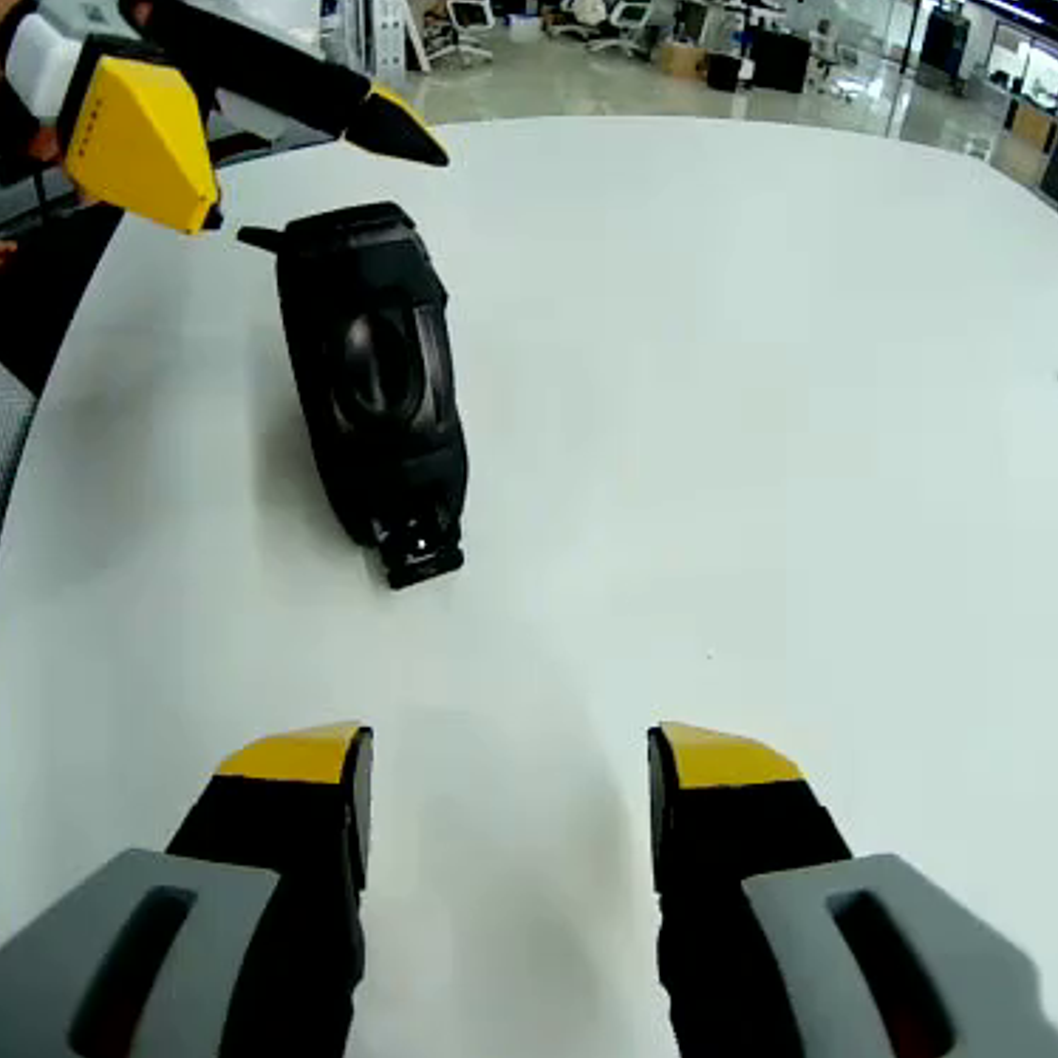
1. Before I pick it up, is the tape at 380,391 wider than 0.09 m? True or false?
False.
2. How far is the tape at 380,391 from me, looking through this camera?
I'd say 16.4 cm.
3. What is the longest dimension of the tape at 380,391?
Estimated 11.4 cm.
